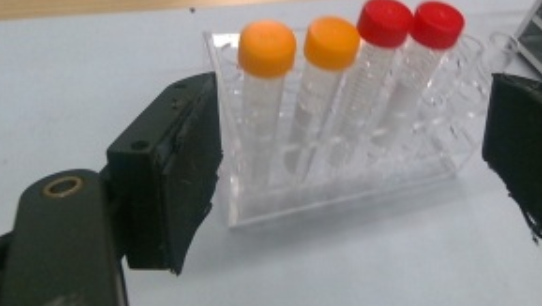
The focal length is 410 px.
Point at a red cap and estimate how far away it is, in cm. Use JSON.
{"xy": [387, 17], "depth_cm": 15.8}
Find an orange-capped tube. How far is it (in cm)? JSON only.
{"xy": [265, 53], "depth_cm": 14.6}
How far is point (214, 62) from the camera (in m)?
0.20
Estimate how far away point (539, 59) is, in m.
0.35
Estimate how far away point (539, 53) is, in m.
0.36
